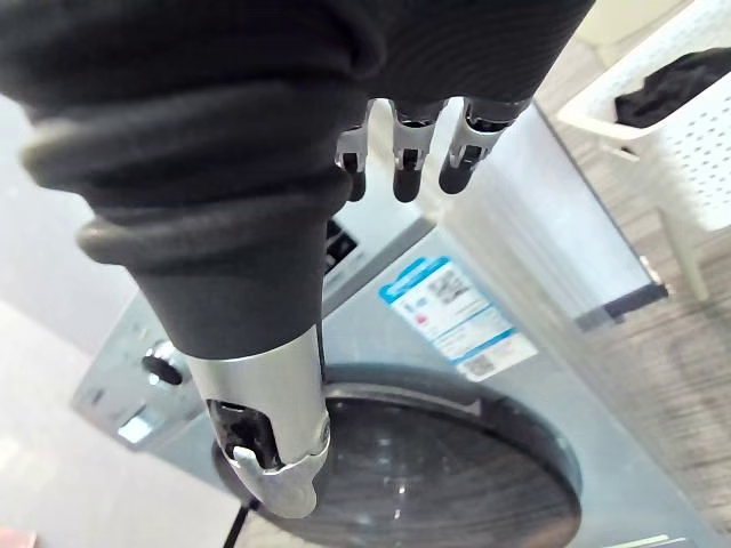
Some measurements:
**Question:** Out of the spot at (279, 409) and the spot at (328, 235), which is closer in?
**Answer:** the spot at (279, 409)

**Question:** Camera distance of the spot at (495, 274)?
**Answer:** 24.3 centimetres

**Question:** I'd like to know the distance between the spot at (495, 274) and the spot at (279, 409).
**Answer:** 20.2 centimetres

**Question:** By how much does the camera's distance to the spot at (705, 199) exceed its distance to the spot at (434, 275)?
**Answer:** 7.0 centimetres

